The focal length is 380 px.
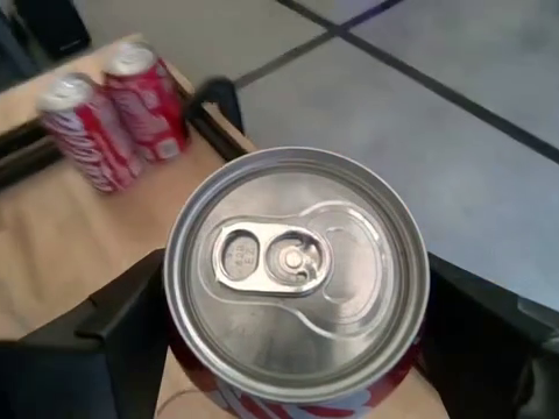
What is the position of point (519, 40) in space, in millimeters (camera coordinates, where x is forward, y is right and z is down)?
(1866, 1151, -812)

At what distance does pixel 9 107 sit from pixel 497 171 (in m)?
1.51

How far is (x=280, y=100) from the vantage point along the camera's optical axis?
67.63 inches

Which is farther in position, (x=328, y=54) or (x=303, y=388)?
(x=328, y=54)

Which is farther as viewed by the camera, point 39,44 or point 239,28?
point 239,28

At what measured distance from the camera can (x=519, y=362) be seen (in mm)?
65

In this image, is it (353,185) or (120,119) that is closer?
(353,185)

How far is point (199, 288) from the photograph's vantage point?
7.6 centimetres

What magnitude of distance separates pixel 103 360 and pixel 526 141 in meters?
1.79

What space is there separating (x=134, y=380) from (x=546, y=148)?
5.881ft

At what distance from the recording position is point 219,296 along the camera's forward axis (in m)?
0.07

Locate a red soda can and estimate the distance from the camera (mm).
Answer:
(295, 274), 76 mm

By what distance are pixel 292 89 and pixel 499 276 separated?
3.692ft

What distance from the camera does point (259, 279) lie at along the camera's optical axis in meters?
0.07

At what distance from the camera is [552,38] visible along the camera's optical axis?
1.86 meters

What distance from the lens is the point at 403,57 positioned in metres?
1.84

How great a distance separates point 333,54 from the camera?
6.204 feet

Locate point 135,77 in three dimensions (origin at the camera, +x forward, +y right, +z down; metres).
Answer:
(0.338, -0.131, -0.120)
